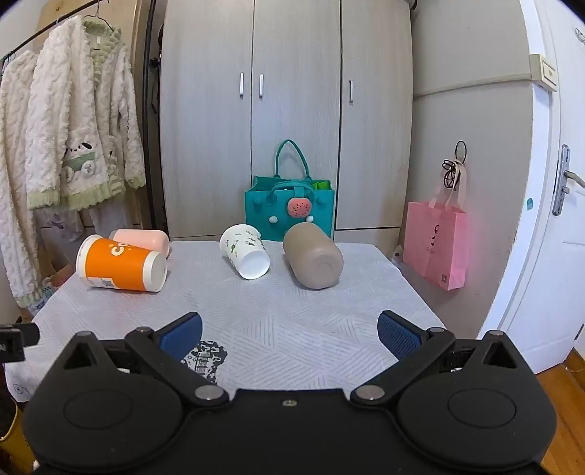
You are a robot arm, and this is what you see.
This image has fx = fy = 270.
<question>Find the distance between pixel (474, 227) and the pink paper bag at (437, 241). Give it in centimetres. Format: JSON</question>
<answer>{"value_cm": 14.7}</answer>
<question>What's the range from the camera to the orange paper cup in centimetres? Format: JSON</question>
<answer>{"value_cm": 33.9}</answer>
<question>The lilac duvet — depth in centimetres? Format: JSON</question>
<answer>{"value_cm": null}</answer>
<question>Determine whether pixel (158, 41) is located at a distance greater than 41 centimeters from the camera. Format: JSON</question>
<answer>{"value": true}</answer>
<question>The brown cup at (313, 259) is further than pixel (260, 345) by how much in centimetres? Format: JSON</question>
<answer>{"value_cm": 8.6}</answer>
